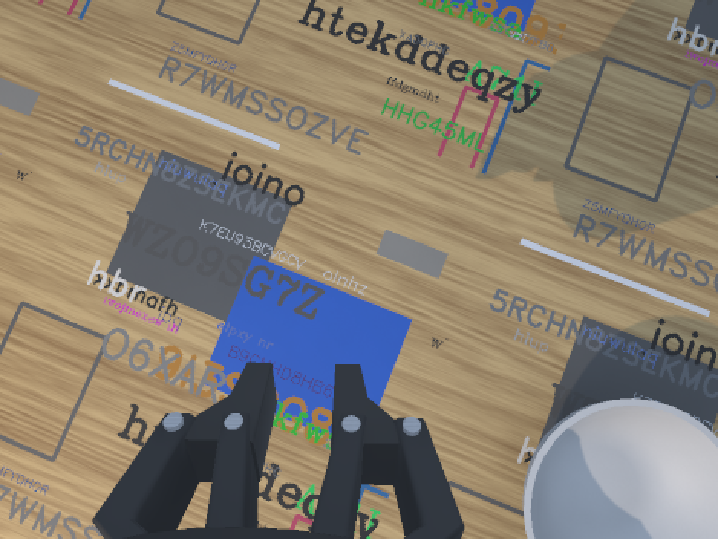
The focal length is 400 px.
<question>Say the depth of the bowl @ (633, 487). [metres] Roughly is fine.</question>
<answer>About 0.20 m.</answer>
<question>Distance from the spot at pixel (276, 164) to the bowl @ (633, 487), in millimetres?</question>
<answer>About 243 mm.</answer>
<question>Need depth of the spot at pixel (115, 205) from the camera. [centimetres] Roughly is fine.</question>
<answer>About 21 cm.</answer>
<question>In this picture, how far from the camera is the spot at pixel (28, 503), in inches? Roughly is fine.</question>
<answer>About 8 in.</answer>
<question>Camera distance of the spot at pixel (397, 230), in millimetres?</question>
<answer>About 211 mm.</answer>
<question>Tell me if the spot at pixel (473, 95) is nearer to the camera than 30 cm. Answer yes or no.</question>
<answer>Yes.</answer>
